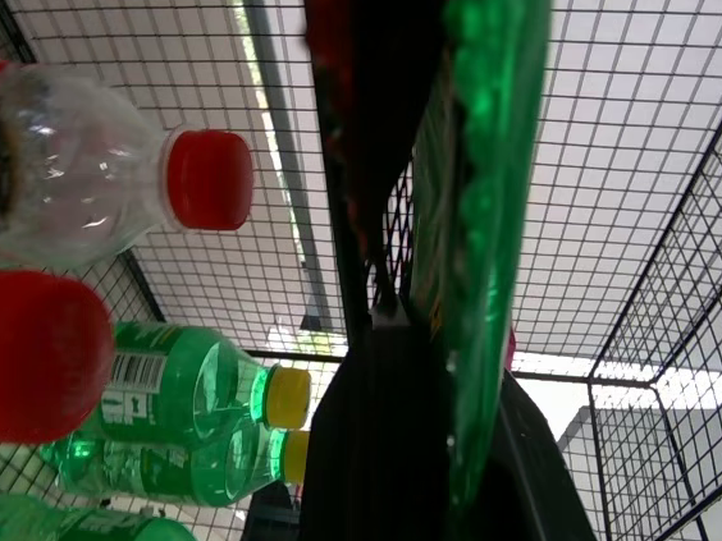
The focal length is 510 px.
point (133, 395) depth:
0.216 m
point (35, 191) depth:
0.157 m
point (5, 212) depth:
0.156 m
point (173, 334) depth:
0.227 m
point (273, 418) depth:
0.233 m
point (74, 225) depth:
0.164 m
